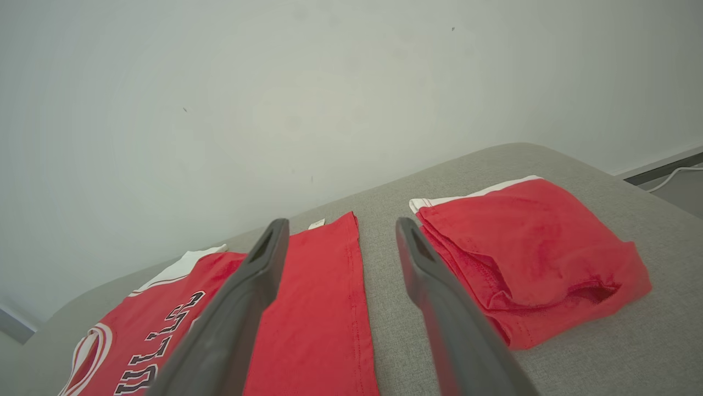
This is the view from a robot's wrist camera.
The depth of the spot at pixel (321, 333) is 26.2 cm.
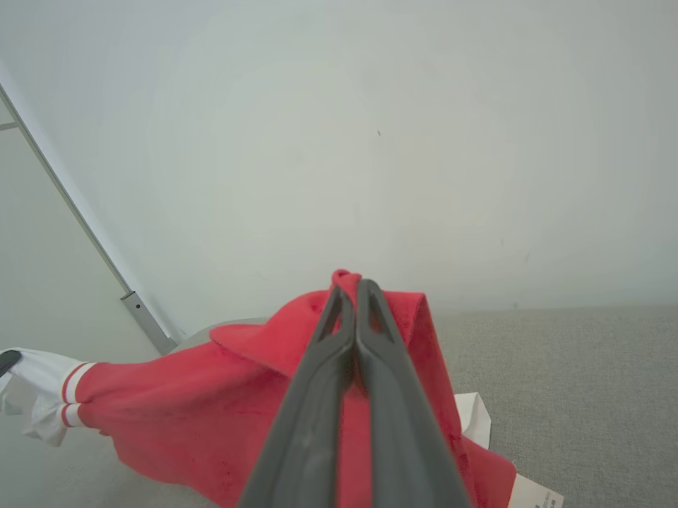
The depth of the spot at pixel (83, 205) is 100.3 cm.
